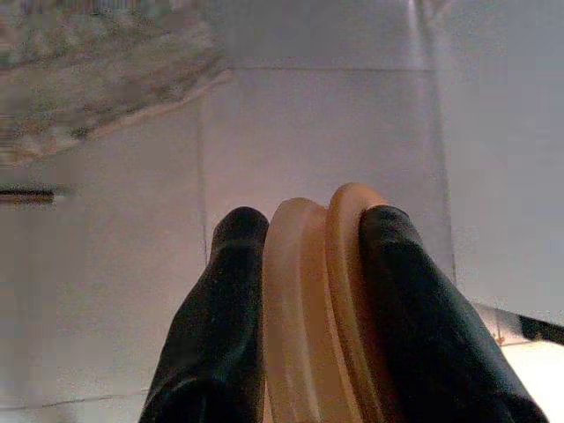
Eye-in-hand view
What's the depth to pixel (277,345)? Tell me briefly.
6.5 cm.
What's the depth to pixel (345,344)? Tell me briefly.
6.5 cm.
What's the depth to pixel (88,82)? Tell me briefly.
65.3 cm.
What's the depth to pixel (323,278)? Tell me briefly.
7.5 cm.
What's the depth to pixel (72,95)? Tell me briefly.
64.7 cm.
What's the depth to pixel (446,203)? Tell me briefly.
72.9 cm.
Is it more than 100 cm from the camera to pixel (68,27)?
No.
